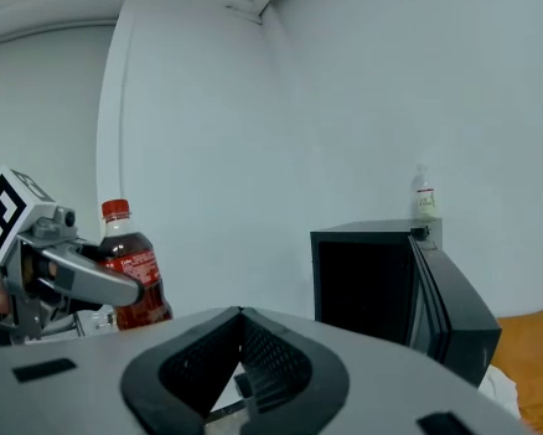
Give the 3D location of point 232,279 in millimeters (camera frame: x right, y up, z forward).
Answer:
(-180, -293, 840)

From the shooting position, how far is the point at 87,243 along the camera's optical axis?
15.8 centimetres

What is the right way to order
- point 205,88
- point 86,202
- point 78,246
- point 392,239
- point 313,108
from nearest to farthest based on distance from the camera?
point 78,246 < point 392,239 < point 86,202 < point 205,88 < point 313,108

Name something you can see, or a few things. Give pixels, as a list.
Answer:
- fridge [368,280]

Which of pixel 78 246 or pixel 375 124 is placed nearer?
pixel 78 246

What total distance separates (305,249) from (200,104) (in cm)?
97.2

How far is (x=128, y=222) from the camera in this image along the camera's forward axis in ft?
0.516

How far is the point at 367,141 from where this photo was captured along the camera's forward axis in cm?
80.6

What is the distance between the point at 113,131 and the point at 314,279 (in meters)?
1.025

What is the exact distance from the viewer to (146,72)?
0.669 metres

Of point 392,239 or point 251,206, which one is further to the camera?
point 251,206

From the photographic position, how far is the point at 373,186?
0.815m

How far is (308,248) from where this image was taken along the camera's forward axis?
1.081m

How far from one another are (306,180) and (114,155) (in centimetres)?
97.9

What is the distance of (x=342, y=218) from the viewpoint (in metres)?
0.952

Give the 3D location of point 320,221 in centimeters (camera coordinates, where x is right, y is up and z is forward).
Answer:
(27.7, -2.0, 105.7)

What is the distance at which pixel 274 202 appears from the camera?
100.6cm

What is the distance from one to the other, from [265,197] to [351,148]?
494 millimetres
